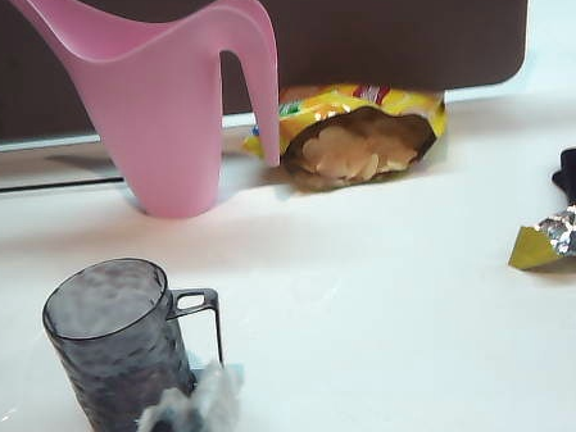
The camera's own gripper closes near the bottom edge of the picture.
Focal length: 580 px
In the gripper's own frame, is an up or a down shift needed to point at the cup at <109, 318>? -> Go down.
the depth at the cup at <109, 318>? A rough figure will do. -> 365 mm or so.
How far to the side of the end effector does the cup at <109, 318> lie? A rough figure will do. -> Maybe 74 mm left.
